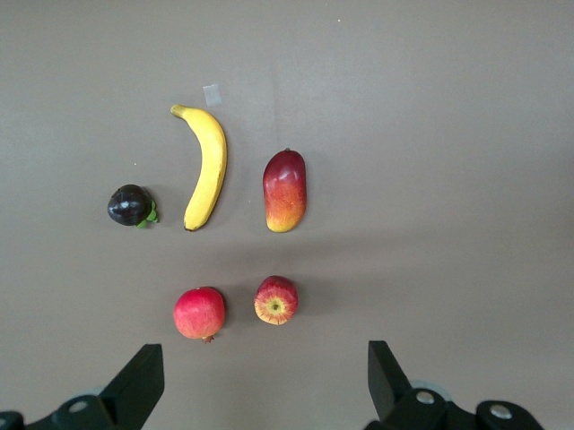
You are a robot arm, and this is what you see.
<question>The apple @ (277, 301): how far in front of the fingers, along the direction the hand points (centimeters)?</question>
<answer>34.4</answer>
